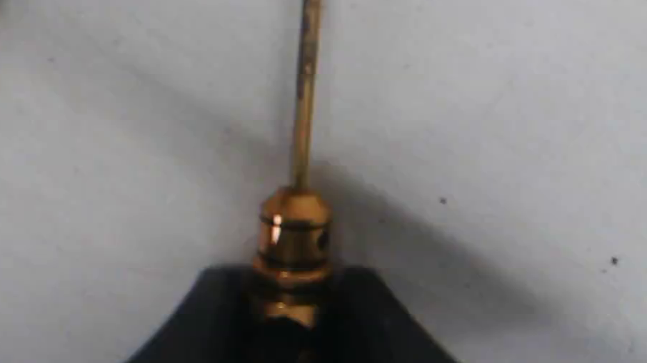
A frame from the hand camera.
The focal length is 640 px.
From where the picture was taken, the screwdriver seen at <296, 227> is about 10 centimetres away.
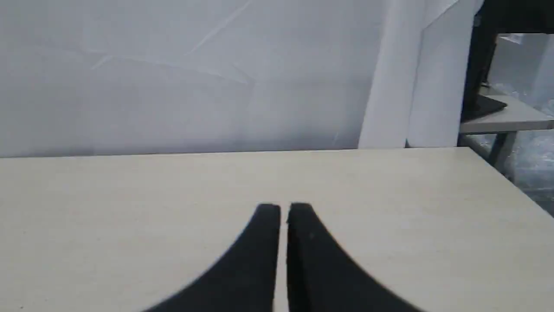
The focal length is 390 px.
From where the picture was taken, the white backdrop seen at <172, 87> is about 70 centimetres away.
